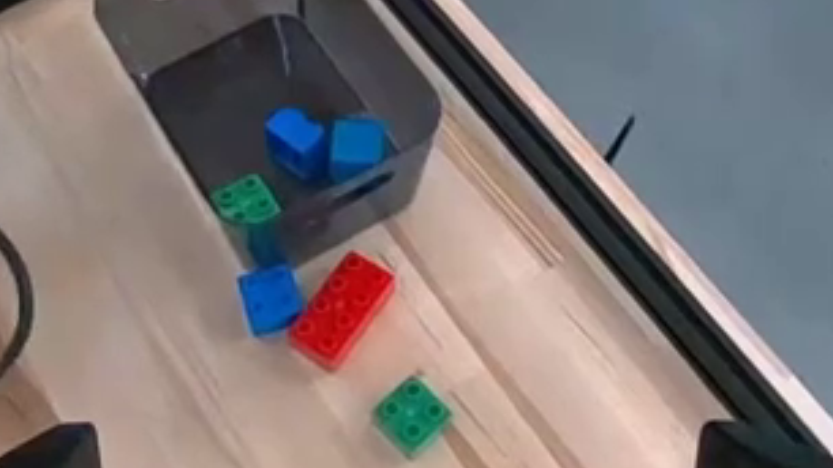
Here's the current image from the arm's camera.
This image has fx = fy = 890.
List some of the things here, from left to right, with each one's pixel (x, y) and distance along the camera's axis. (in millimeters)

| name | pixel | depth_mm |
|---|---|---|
| green toy brick | [246, 199] | 524 |
| blue toy brick | [270, 297] | 508 |
| blue toy brick | [295, 140] | 530 |
| red toy brick | [349, 297] | 505 |
| blue toy brick | [357, 145] | 527 |
| green toy brick | [412, 414] | 478 |

